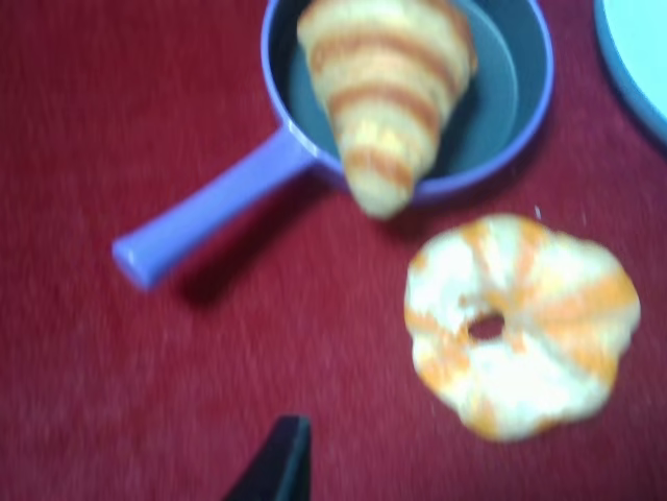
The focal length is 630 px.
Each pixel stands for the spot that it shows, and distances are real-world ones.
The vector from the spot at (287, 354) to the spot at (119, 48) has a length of 17.8 cm.
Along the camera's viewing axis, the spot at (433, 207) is 32.8 cm out.
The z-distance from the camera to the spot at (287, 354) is 30.6 cm.
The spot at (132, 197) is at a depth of 31.1 cm.
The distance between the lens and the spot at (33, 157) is 31.0 cm.
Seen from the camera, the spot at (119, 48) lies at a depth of 32.6 cm.
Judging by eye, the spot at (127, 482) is 28.9 cm from the camera.
